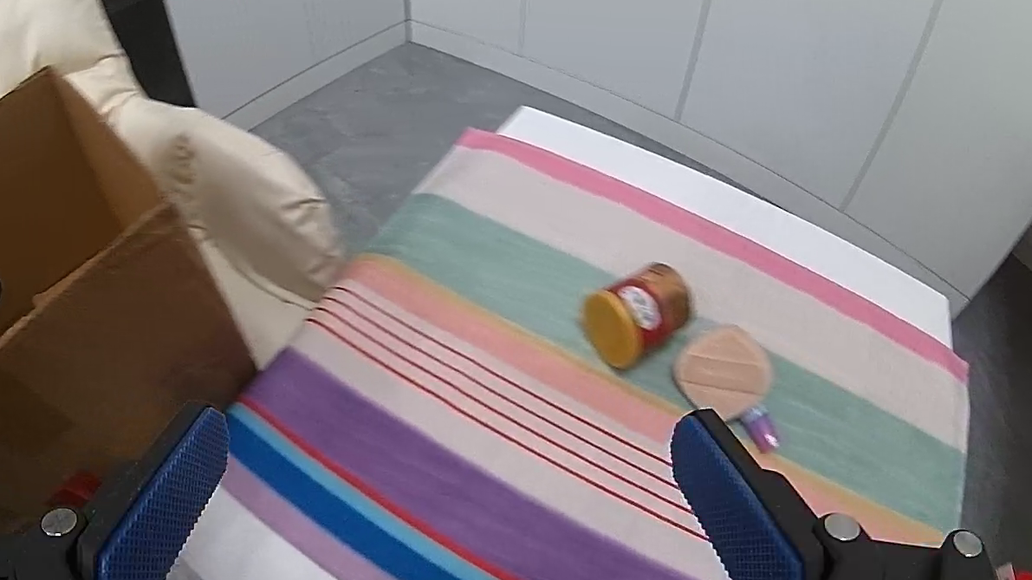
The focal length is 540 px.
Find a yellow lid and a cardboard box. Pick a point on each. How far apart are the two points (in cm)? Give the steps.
Yellow lid: pixel (609, 325), depth ≈ 34.9 cm
Cardboard box: pixel (108, 329), depth ≈ 24.1 cm
Offset across the image ≈ 29.0 cm
Depth offset = 34.9 − 24.1 = 10.8 cm
Total distance = √(offset across the image² + depth offset²) = √(29.0² + 10.8²) = 30.9 cm
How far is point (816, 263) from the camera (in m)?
0.43
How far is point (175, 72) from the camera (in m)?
1.08
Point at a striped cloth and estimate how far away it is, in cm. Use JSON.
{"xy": [441, 439], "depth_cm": 33.6}
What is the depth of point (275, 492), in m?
0.31
